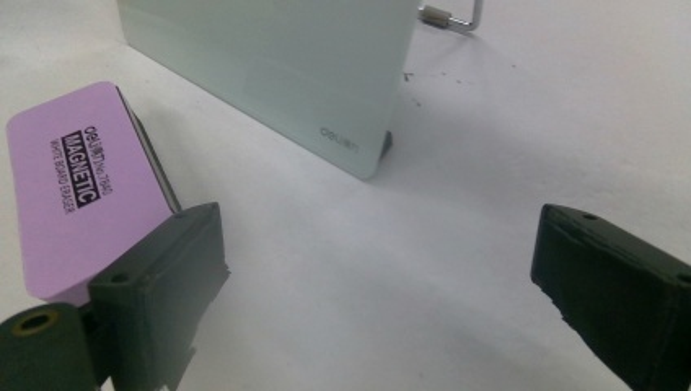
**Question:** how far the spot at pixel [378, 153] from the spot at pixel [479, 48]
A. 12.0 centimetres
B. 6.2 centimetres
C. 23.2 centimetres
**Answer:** A. 12.0 centimetres

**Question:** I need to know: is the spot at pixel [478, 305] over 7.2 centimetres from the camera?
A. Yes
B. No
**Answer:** A. Yes

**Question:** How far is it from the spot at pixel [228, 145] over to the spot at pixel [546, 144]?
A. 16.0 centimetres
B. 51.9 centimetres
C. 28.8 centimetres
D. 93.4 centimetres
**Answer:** A. 16.0 centimetres

